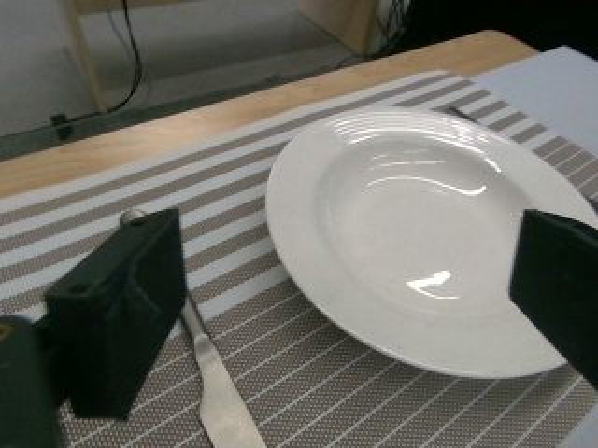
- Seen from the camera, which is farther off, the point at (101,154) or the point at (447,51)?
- the point at (447,51)
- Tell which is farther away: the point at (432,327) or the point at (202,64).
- the point at (202,64)
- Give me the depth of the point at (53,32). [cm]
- 176.8 cm
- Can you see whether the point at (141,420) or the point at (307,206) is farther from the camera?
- the point at (307,206)
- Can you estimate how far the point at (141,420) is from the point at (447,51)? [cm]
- 52.3 cm
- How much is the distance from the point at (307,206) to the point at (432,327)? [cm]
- 10.0 cm
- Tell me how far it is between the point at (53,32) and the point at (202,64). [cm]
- 66.2 cm
